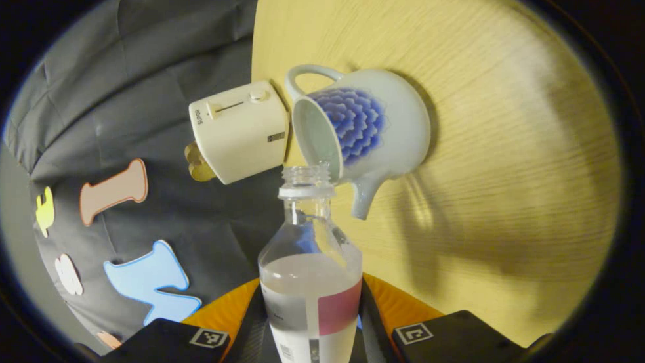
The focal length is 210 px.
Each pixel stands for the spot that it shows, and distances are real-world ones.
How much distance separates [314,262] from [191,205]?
48.1 centimetres

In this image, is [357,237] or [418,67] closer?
[418,67]

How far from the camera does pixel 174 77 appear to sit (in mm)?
360

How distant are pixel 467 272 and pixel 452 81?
0.578ft

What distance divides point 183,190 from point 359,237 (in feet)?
1.410

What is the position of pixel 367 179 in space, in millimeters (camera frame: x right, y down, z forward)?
(29, -1, 132)

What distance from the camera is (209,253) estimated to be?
0.443 meters

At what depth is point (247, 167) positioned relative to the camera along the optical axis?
16.03 inches

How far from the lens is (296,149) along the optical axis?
0.395 metres

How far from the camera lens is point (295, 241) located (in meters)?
0.103

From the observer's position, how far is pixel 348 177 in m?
0.124

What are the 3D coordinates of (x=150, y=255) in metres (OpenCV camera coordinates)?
(-0.448, 0.222, 0.380)

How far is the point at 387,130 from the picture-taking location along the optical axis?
0.376ft

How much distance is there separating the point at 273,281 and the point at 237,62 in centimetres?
56.6

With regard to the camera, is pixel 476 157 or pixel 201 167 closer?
pixel 476 157

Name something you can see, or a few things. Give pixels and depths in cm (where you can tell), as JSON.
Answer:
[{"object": "cream toaster", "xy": [239, 130], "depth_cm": 29.7}, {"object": "open blue-flowered teapot", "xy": [360, 128], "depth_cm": 11.0}, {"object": "wooden desk", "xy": [508, 143]}]

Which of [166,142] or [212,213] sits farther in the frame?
[212,213]

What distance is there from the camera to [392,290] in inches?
4.19
